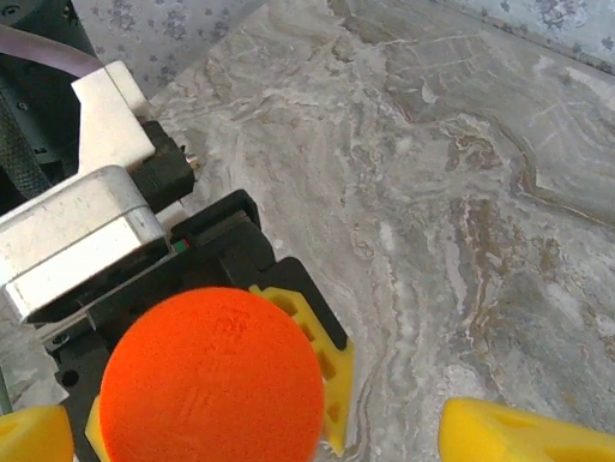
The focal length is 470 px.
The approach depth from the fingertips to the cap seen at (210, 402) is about 0.6 centimeters.
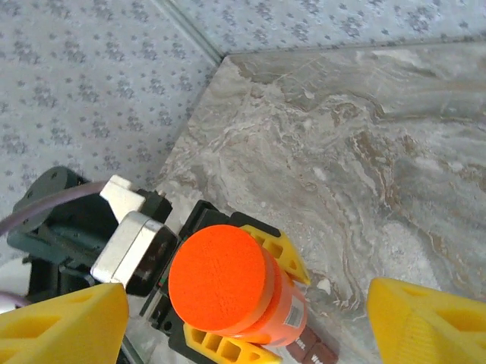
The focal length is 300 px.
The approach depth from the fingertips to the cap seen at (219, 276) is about 3.5 centimeters.
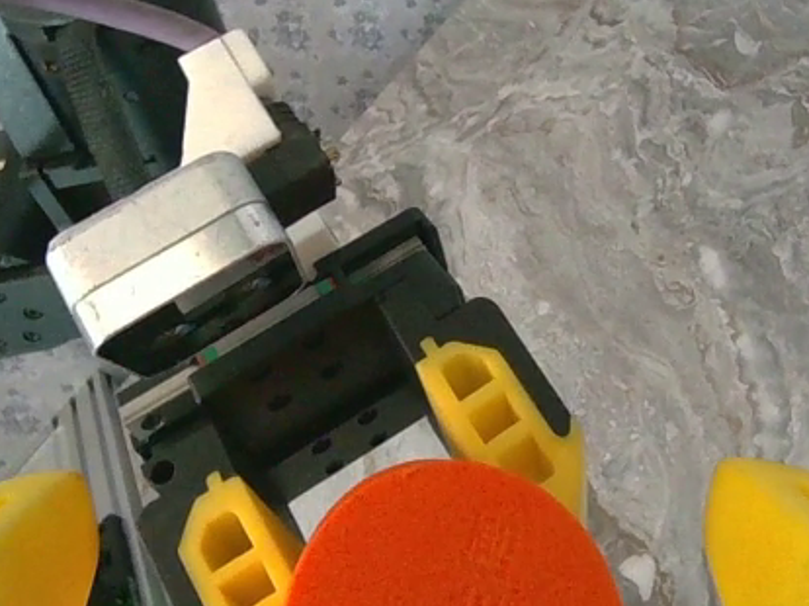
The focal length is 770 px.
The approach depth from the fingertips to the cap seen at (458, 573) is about 0.6 centimeters.
